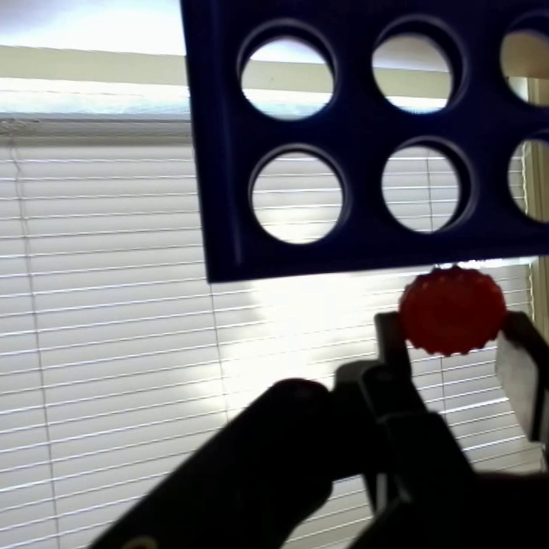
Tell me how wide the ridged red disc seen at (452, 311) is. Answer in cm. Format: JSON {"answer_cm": 3.0}
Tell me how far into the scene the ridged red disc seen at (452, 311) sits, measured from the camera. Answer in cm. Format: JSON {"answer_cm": 15.5}
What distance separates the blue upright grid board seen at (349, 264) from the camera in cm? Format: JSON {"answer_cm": 15.4}
